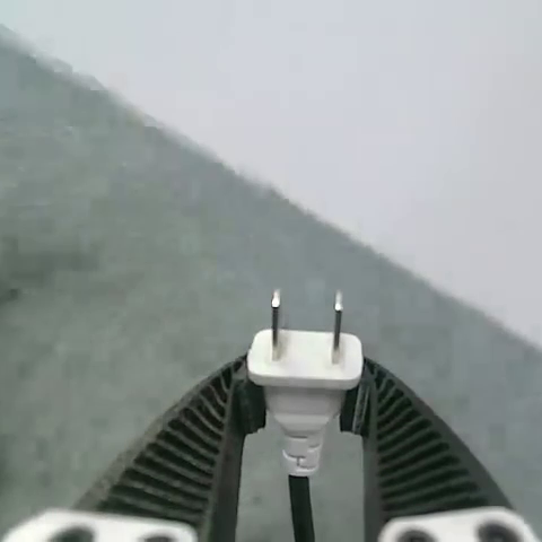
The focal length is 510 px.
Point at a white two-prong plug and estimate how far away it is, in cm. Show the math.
Position in the image: (306, 369)
Edges: (249, 353), (343, 397)
Span in pixels = √((343 − 249)² + (397 − 353)²) = 104 px
Actual span ≈ 2.4 cm
Distance from the camera = focal length × actual span ÷ span in pixels = 510 × 2.4 ÷ 104 = 11.8 cm
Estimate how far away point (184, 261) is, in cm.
33.1
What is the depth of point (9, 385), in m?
0.217
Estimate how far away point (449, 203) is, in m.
0.424
